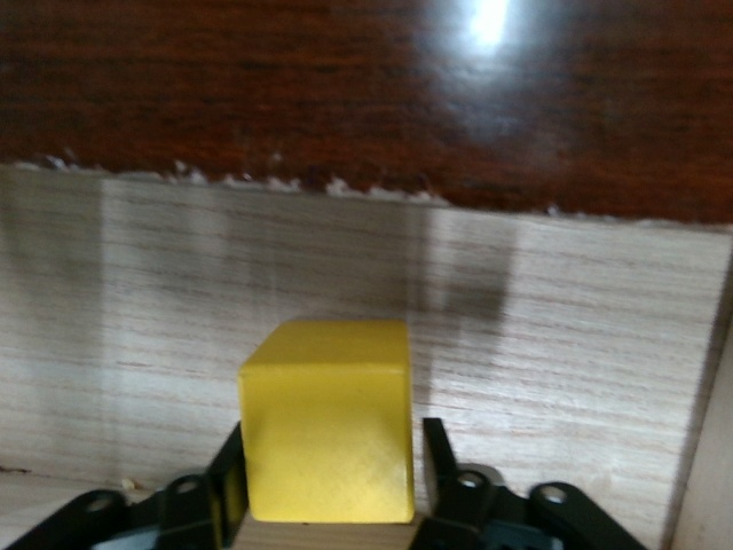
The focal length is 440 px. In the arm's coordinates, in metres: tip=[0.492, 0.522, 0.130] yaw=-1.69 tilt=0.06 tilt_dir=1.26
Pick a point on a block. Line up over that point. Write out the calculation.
Block: pixel (324, 389)
Going straight down, the gripper lands at: (340, 438)
Gap right in the image ≈ 0.000 m
Gap up in the image ≈ 0.032 m
Image right, in the arm's axes = (cos(yaw), sin(yaw)) = (cos(-1.69), sin(-1.69)) = (-0.119, -0.993)
Image up, in the arm's axes = (-sin(yaw), cos(yaw)) = (0.993, -0.119)
Move = gap right × image right + gap up × image up = 0.000 × (-0.119, -0.993) + 0.032 × (0.993, -0.119) = (0.032, -0.004) m
New position = tip + move = (0.492, 0.522) + (0.032, -0.004) = (0.524, 0.518) m
Distance to move = √(0.032² + (-0.004)²) = 0.032 m
Lined up before moving (within 0.02 m)? 0.032 ≥ 0.02, so no
